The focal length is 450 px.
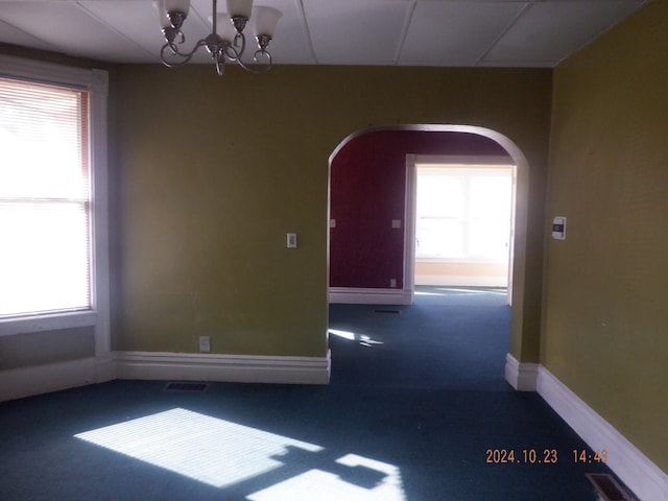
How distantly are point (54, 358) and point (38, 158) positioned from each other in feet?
4.79

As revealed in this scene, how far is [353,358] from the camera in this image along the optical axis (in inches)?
165

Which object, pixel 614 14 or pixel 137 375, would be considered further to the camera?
pixel 137 375

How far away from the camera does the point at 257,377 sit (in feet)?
11.6

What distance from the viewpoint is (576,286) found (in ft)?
9.50

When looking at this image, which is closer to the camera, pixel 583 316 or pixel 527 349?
pixel 583 316

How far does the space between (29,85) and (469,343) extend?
440cm

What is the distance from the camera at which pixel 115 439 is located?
2.65 meters

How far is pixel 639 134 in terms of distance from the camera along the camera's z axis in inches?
89.4

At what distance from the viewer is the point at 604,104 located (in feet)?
8.55

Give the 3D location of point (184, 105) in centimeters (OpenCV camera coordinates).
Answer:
(-113, -110, 343)

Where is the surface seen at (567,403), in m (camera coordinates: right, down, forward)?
(1.52, 1.00, 2.95)

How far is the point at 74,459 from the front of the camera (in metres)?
2.44

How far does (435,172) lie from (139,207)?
6.51 m

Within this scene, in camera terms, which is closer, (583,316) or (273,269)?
(583,316)

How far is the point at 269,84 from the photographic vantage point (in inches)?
133

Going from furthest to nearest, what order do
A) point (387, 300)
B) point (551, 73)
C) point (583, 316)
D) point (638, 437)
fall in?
point (387, 300) → point (551, 73) → point (583, 316) → point (638, 437)

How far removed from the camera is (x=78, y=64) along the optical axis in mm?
3305

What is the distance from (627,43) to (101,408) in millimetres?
3870

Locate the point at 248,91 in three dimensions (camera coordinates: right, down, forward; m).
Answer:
(-0.64, -1.19, 3.39)

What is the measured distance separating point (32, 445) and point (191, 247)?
158cm

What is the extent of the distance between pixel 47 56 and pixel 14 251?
1386mm

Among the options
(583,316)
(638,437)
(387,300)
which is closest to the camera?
(638,437)
